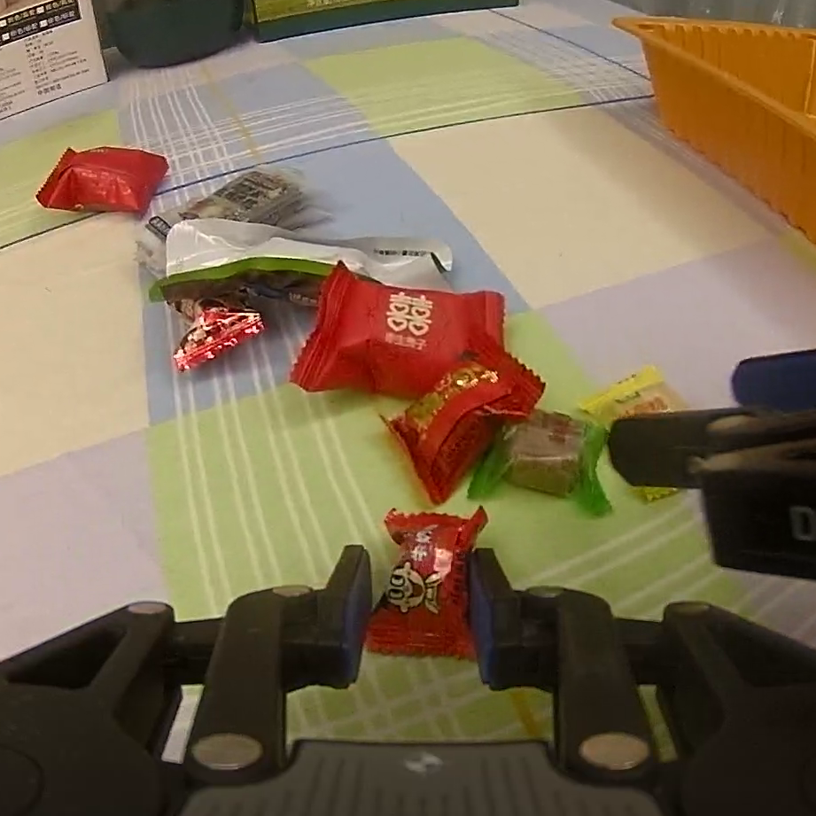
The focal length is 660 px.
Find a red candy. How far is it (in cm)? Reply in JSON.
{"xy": [421, 586], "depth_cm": 14.9}
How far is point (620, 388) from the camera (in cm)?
21.6
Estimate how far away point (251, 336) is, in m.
0.226
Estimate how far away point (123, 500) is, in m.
0.193
